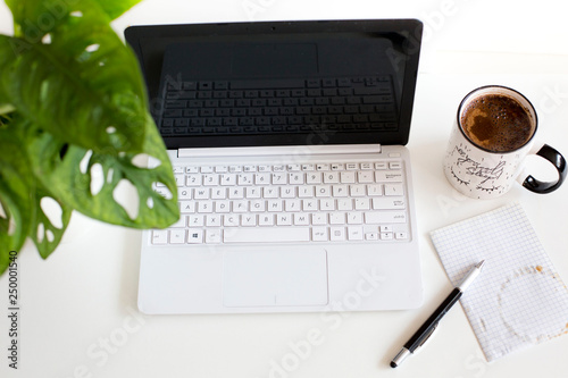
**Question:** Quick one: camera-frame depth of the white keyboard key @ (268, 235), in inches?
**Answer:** 35 inches

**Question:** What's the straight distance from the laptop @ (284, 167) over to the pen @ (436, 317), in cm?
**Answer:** 22 centimeters

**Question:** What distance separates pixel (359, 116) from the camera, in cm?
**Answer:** 89 centimeters

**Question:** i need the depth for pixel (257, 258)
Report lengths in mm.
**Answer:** 884 millimeters

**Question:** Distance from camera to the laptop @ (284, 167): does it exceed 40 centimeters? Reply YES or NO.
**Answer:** YES

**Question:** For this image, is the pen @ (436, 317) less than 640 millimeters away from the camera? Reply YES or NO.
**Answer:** NO

